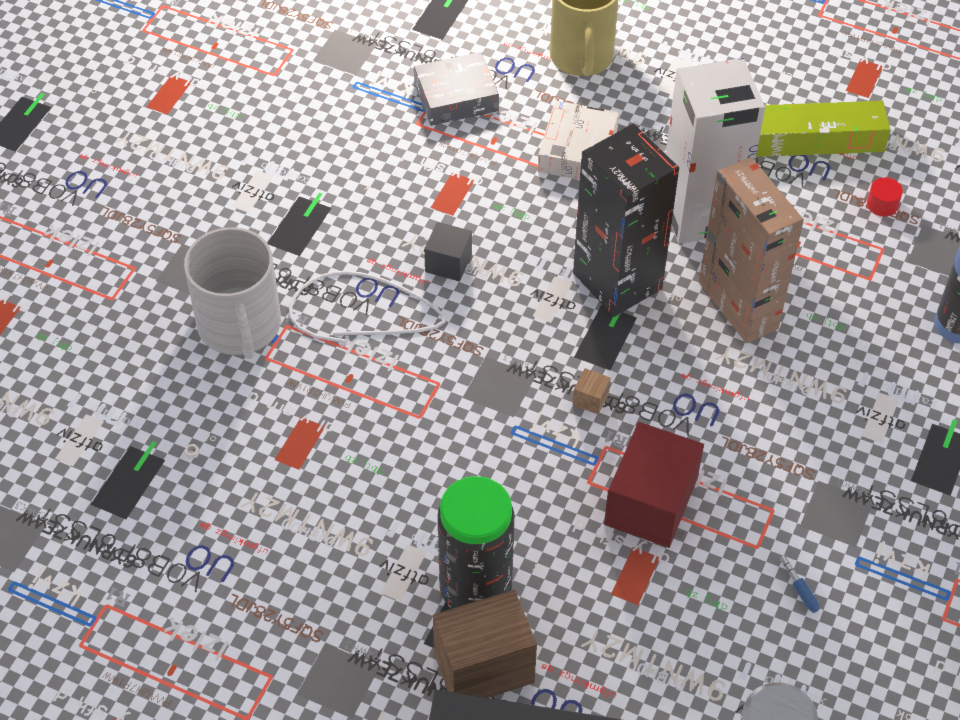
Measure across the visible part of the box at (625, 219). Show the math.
Actual size ≈ 9.6 cm
Edges: (577, 213), (670, 226)
Size in the image = √((670 - 577)² + (226 - 213)²) = 94 px
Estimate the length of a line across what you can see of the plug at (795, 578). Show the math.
Actual size ≈ 6.4 cm
Edges: (781, 556), (816, 611)
Size in the image = √((816 - 781)² + (611 - 556)²) = 65 px
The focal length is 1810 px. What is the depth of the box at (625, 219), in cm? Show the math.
Depth = focal length · actual size / size in the image = 1810 · 9.6 / 94 = 184.9 cm
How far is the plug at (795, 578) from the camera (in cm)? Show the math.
Depth = focal length · actual size / size in the image = 1810 · 6.4 / 65 = 178.2 cm
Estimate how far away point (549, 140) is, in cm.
202.9
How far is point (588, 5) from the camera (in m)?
2.13
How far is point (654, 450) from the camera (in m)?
1.75
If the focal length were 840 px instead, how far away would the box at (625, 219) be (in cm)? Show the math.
Depth = focal length · actual size / size in the image = 840 · 9.6 / 94 = 85.8 cm
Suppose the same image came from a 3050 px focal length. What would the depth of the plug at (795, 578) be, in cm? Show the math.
Depth = focal length · actual size / size in the image = 3050 · 6.4 / 65 = 300.3 cm
